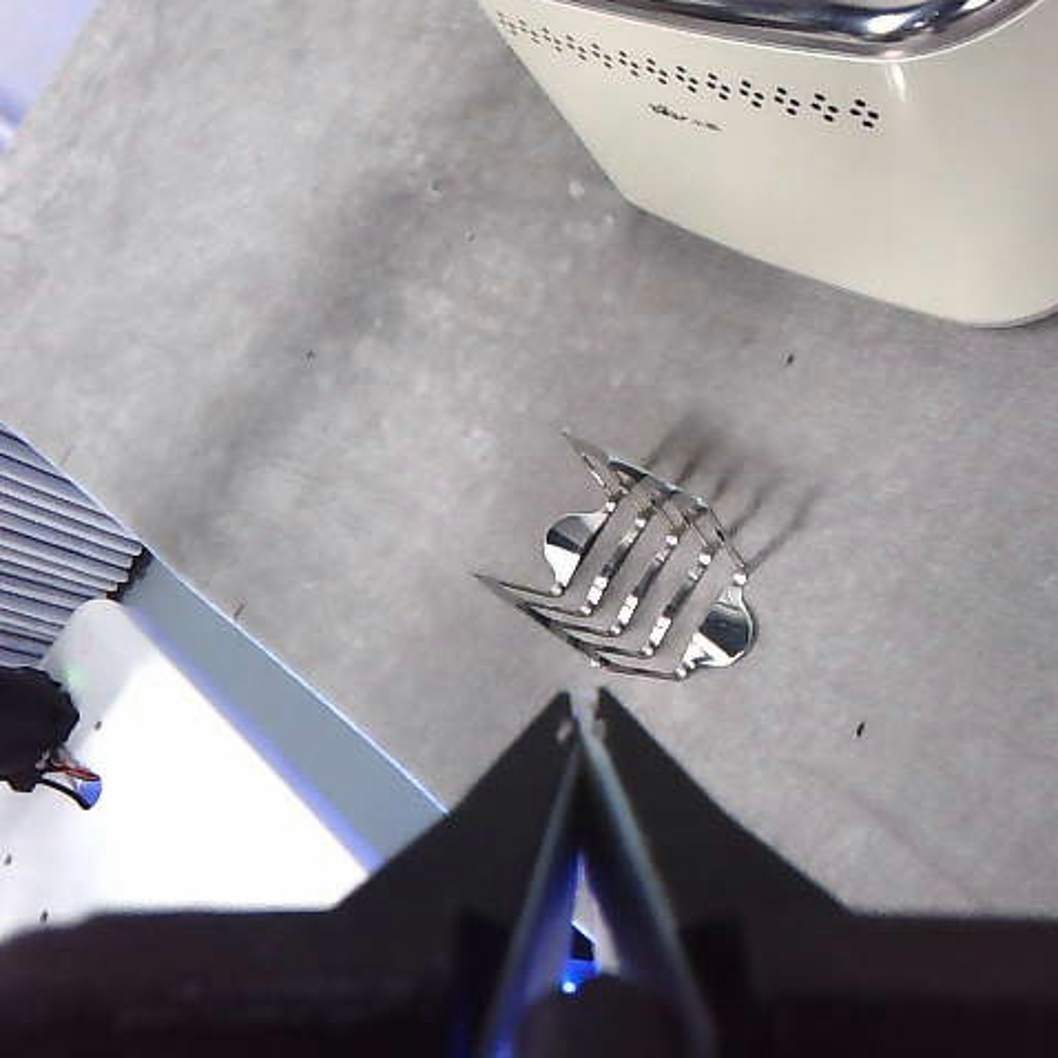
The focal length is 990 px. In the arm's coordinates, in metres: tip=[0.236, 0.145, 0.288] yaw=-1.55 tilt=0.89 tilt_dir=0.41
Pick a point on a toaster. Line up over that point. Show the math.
Toaster: pixel (899, 118)
Spot straight below the gripper: (914, 912)
Offset right in the image ≈ 0.043 m
Offset up in the image ≈ 0.200 m
Image right, in the arm's axes = (cos(yaw), sin(yaw)) = (cos(-1.55), sin(-1.55)) = (0.021, -1.000)
Image up, in the arm's axes = (-sin(yaw), cos(yaw)) = (1.000, 0.021)
Move = offset right × image right + offset up × image up = 0.043 × (0.021, -1.000) + 0.200 × (1.000, 0.021) = (0.201, -0.039) m
New position = tip + move = (0.236, 0.145) + (0.201, -0.039) = (0.437, 0.106) m
Length of the move = √(0.201² + (-0.039)²) = 0.205 m
Lined up before moving (within 0.02 m)? 0.205 ≥ 0.02, so no
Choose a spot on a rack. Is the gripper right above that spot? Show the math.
Rack: pixel (638, 576)
Spot straight below the gripper: (914, 912)
Offset right in the image ≈ -0.101 m
Offset up in the image ≈ 0.141 m
Image right, in the arm's axes = (cos(yaw), sin(yaw)) = (cos(-1.55), sin(-1.55)) = (0.021, -1.000)
Image up, in the arm's axes = (-sin(yaw), cos(yaw)) = (1.000, 0.021)
Move = offset right × image right + offset up × image up = -0.101 × (0.021, -1.000) + 0.141 × (1.000, 0.021) = (0.139, 0.104) m
New position = tip + move = (0.236, 0.145) + (0.139, 0.104) = (0.375, 0.249) m
Length of the move = √(0.139² + 0.104²) = 0.174 m
Lined up (within 0.02 m)? 0.174 ≥ 0.02, so no
